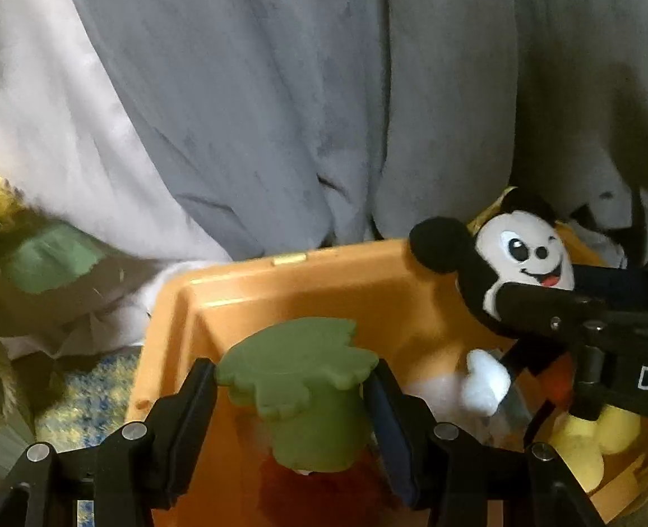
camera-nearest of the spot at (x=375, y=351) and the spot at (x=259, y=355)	the spot at (x=259, y=355)
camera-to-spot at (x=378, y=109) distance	23.7 centimeters
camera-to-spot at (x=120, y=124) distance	26.6 centimeters
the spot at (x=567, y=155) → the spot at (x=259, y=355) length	33.8 centimeters
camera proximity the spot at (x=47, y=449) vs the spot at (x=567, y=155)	the spot at (x=47, y=449)
